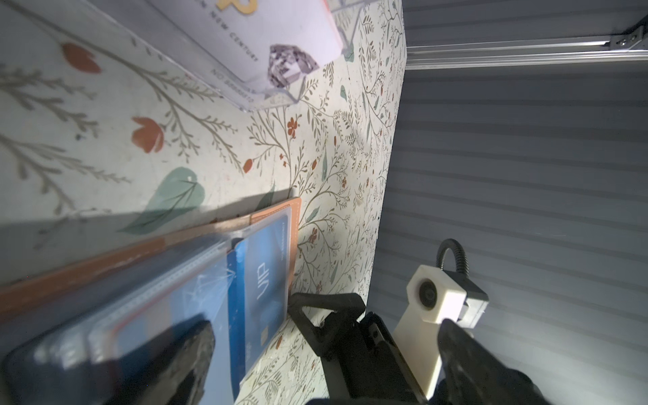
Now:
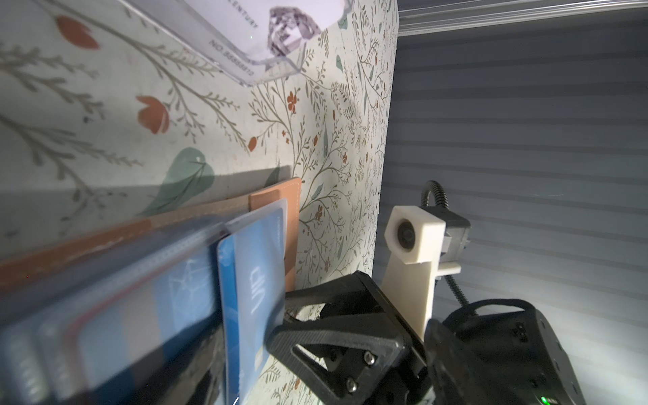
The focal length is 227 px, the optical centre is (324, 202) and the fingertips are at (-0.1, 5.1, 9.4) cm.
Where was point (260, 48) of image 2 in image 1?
[260, 79]
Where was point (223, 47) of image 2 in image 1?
[224, 76]
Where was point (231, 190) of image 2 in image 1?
[220, 209]
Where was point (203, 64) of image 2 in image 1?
[204, 90]
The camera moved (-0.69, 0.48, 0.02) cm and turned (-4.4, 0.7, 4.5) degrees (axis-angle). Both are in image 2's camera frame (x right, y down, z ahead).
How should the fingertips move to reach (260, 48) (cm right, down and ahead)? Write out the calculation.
In image 1: (260, 79)
Lens distortion: small, but non-square pixels can throw off triangulation
Depth by eye ≈ 9.6 cm
Right of the camera ≈ -2.7 cm
Down from the camera ≈ -6.1 cm
From the fingertips = (right, down, depth) − fingertips = (-2.7, -6.1, 9.6) − (-0.1, 5.1, 9.4) = (-2.6, -11.2, 0.2) cm
Between the fingers? no
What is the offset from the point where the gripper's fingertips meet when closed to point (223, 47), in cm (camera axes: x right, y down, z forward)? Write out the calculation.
In image 1: (224, 76)
Lens distortion: small
Without the rotation = (224, 76) rotated by (4.4, -0.7, -4.5) degrees = (205, 60)
Parallax in x = 205 − 223 = -18 px
Pixels from centre = 205 − 324 = -119 px
Depth = (focal length × move right − pixels from centre × move ahead) ÷ parallax = (227 × (-0.69) − (-119) × 0.02) ÷ (-18) = (-156.63 − (-2.38)) ÷ (-18) = -154.25 ÷ (-18) = 8.6 cm
Right of the camera ≈ -3.8 cm
Down from the camera ≈ -5.5 cm
From the fingertips = (right, down, depth) − fingertips = (-3.8, -5.5, 8.6) − (-0.1, 5.1, 9.4) = (-3.7, -10.6, -0.8) cm
Between the fingers? no
